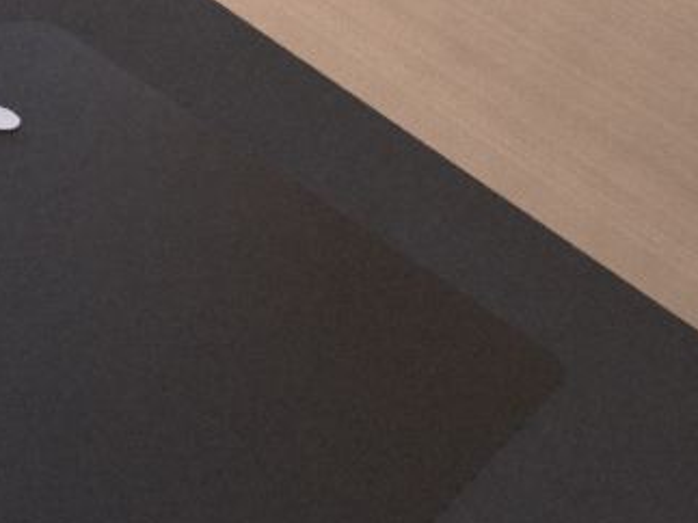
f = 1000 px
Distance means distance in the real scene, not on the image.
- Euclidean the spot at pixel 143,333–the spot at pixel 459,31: 34 centimeters
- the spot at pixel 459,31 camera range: 59 centimeters
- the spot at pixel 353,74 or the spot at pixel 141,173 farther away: the spot at pixel 353,74
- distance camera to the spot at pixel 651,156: 54 centimeters
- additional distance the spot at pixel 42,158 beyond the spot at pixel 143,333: 7 centimeters
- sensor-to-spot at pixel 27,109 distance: 42 centimeters
